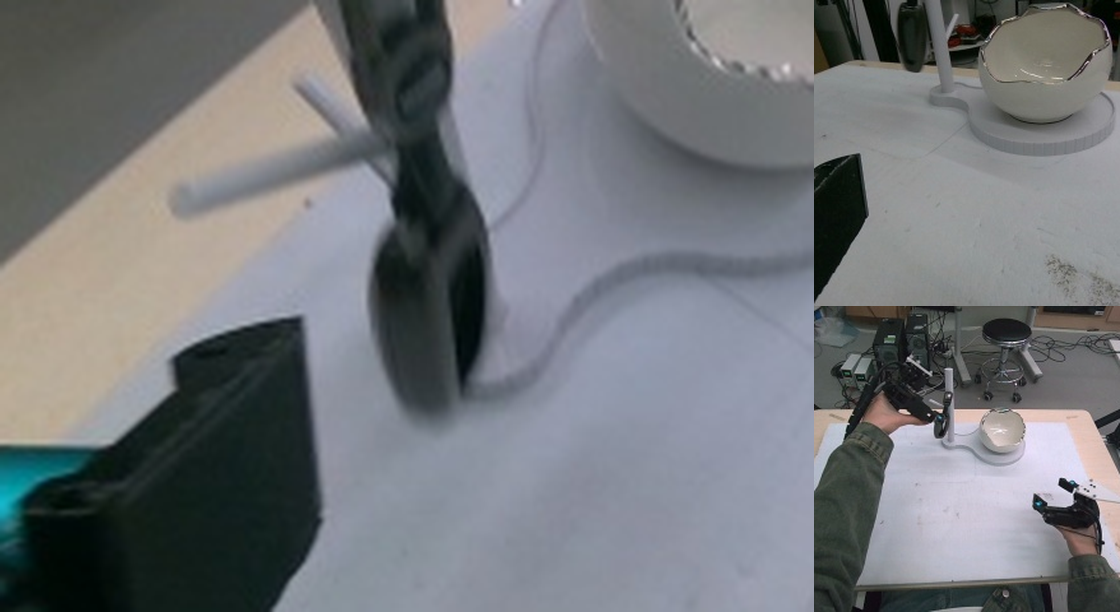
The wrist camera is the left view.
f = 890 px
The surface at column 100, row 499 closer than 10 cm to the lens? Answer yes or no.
yes
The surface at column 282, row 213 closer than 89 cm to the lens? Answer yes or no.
yes
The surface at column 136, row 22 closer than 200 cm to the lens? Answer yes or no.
yes
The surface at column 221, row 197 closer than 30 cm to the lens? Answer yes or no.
yes
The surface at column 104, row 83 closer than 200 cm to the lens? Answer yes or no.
yes
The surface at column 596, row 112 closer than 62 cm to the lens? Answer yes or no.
yes
